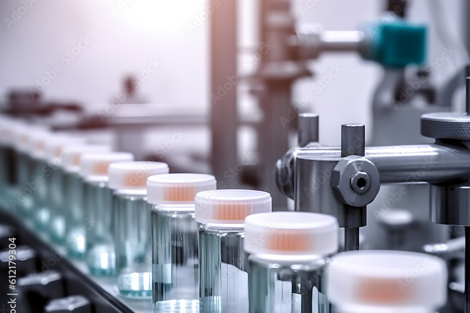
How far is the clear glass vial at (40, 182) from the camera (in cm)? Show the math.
Opposite edges: (40, 136), (42, 231)
Physical span ≈ 4.6 cm
Apparent span = √((42 − 40)² + (231 − 136)²) = 95 px
Focal length ≈ 1540 px
Distance = focal length × physical span / apparent span = 1540 × 4.6 / 95 = 74.6 cm
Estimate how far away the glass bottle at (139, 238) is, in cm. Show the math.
Opposite edges: (138, 160), (138, 298)
Physical span ≈ 5.0 cm
Apparent span = 298 − 160 = 138 px
Distance = focal length × physical span / apparent span = 1540 × 5.0 / 138 = 55.8 cm
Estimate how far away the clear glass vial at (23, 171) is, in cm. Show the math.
Opposite edges: (26, 126), (26, 217)
Physical span ≈ 5.0 cm
Apparent span = 217 − 126 = 91 px
Distance = focal length × physical span / apparent span = 1540 × 5.0 / 91 = 84.6 cm
